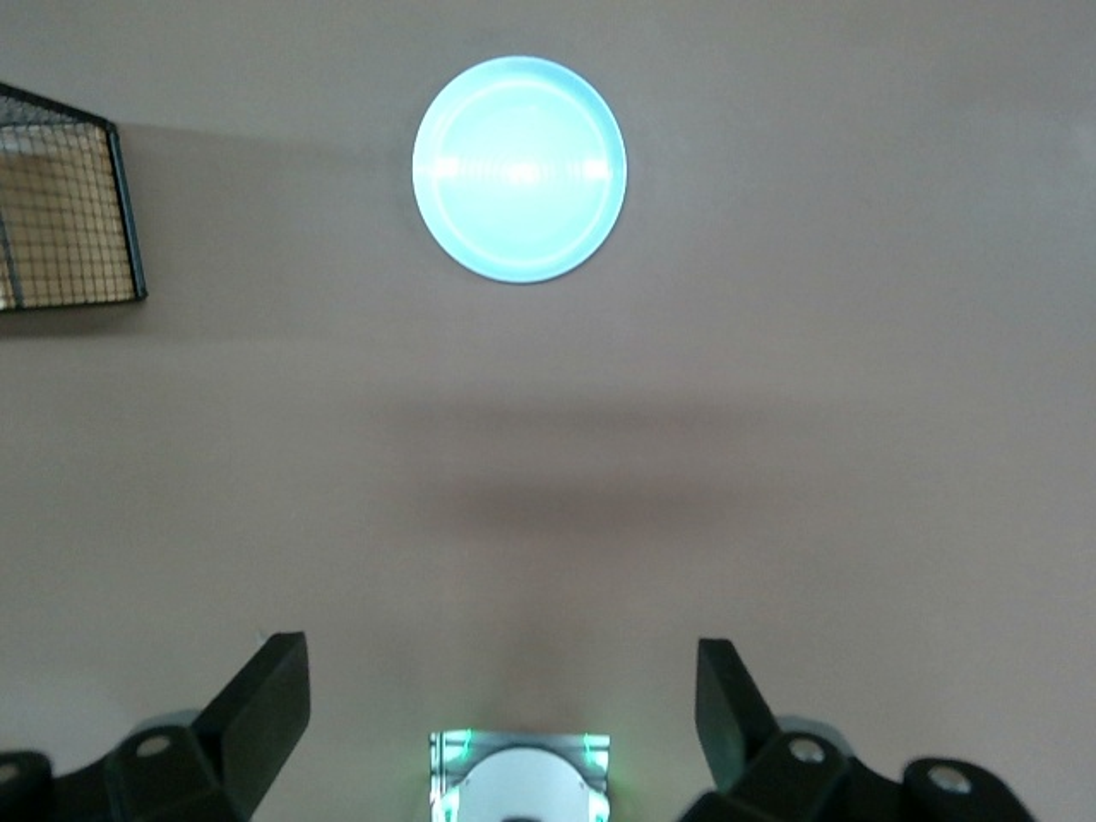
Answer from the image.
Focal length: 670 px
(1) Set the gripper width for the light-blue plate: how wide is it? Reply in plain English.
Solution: The span of the light-blue plate from edge to edge is 18.4 centimetres.
